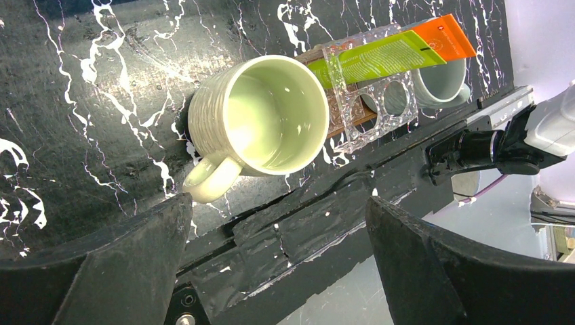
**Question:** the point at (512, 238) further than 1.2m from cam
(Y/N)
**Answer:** N

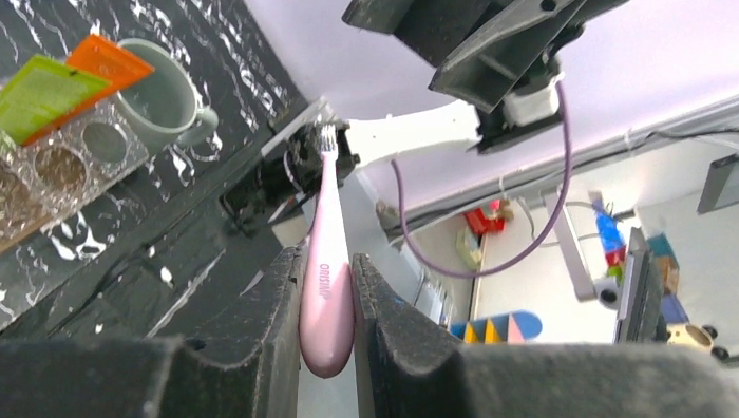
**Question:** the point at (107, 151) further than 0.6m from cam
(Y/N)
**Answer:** N

